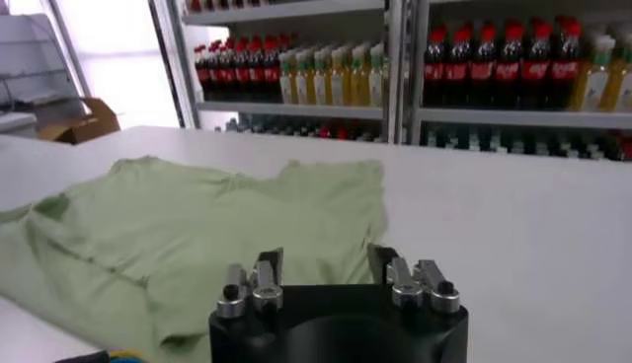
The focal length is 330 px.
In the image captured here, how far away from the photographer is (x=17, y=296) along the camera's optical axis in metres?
0.35

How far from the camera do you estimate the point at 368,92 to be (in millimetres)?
1167

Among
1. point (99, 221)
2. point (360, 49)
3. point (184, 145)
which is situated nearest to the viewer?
point (99, 221)

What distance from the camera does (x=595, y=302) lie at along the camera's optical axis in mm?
292

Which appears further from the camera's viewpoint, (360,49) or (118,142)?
(360,49)

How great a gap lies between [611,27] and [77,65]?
3411mm

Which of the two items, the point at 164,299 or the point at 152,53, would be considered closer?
the point at 164,299

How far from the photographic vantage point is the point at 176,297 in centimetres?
32.2

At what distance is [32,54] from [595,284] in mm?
3656

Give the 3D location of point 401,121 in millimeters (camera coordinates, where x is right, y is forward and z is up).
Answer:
(261, 1047, 204)

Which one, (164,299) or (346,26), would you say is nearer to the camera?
(164,299)

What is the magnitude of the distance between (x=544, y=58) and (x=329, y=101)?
681 millimetres

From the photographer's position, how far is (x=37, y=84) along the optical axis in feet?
8.75

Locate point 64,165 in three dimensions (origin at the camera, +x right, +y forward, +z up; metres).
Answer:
(-0.555, 0.706, 0.044)

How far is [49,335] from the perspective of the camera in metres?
0.30

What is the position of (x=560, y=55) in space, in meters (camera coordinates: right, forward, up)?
(0.668, 0.901, 0.360)

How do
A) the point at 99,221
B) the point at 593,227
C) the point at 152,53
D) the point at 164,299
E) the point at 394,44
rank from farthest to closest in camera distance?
1. the point at 152,53
2. the point at 394,44
3. the point at 99,221
4. the point at 593,227
5. the point at 164,299

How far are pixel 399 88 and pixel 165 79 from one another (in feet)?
6.58

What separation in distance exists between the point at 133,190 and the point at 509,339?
577 mm

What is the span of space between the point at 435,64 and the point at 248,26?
0.98 meters

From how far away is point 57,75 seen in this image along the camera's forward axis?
275.5 centimetres

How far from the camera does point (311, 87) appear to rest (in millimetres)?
1248

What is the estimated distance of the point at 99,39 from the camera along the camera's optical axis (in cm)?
246.9
